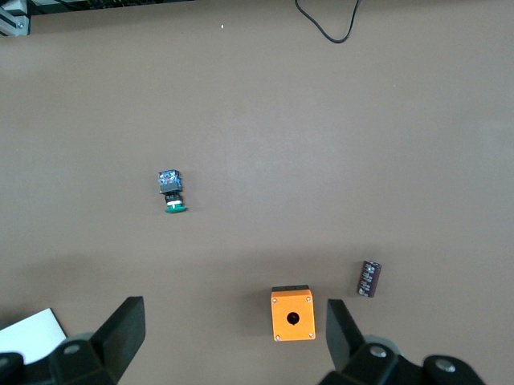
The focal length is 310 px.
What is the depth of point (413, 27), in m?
0.583
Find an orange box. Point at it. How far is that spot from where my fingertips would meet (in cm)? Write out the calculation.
Where the fingertips would meet: at (238, 306), depth ≈ 16.4 cm
Orange box: at (291, 301), depth ≈ 54.1 cm
Forward = object depth - fingertip depth = 54.1 - 16.4 = 37.7 cm
Right of the fingertips ≈ 6.8 cm
Down from the fingertips ≈ 12.8 cm
Total distance = sqrt(forward^2 + right^2 + down^2) = sqrt(37.7^2 + 6.8^2 + 12.8^2) = 40.4 cm
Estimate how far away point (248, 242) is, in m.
0.607
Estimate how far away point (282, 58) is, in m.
0.600
